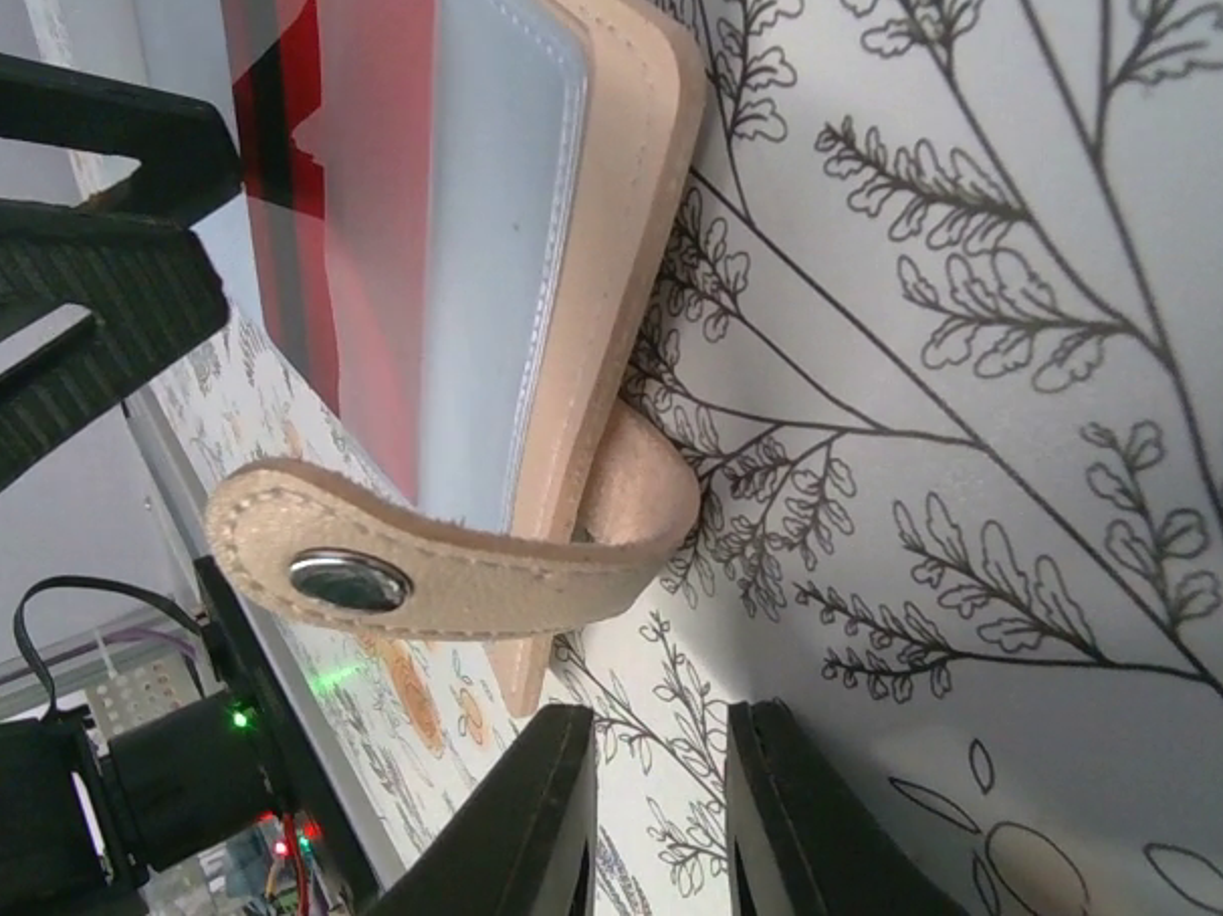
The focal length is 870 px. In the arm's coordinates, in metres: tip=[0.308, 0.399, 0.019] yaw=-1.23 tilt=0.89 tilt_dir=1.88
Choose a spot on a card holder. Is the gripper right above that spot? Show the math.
Card holder: at (453, 561)
Where the gripper would land: (729, 714)
Offset right in the image ~ 0.003 m
Offset up in the image ~ 0.034 m
Image right, in the arm's axes = (cos(yaw), sin(yaw)) = (cos(-1.23), sin(-1.23)) = (0.334, -0.942)
Image up, in the arm's axes = (-sin(yaw), cos(yaw)) = (0.942, 0.334)
Move = offset right * image right + offset up * image up = 0.003 * (0.334, -0.942) + 0.034 * (0.942, 0.334) = (0.033, 0.009) m
Target = tip + move = (0.308, 0.399) + (0.033, 0.009) = (0.341, 0.408) m
Distance to move = sqrt(0.033**2 + 0.009**2) = 0.034 m
Lined up (within 0.02 m)? 0.034 >= 0.02, so no
